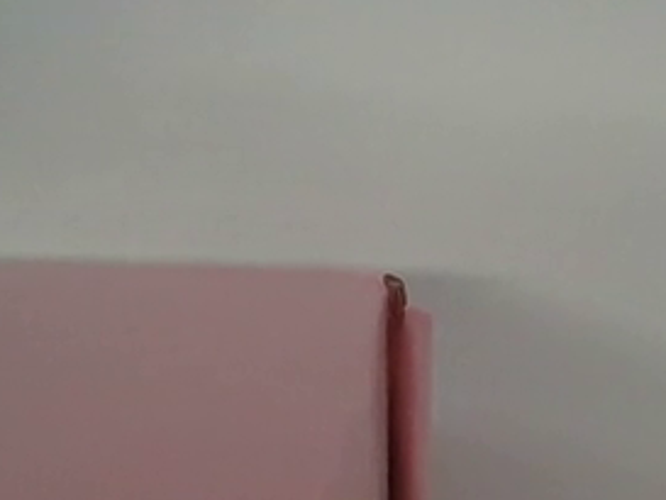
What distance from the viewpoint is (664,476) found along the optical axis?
170 mm

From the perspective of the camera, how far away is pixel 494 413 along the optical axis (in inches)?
7.03

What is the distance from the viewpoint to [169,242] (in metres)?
0.20

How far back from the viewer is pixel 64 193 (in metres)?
0.21

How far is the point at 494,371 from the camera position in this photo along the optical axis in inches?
7.23

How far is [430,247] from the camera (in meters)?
0.20

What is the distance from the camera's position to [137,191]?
212 millimetres

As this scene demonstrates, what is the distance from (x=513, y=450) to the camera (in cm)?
17.4

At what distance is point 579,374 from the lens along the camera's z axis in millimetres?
182
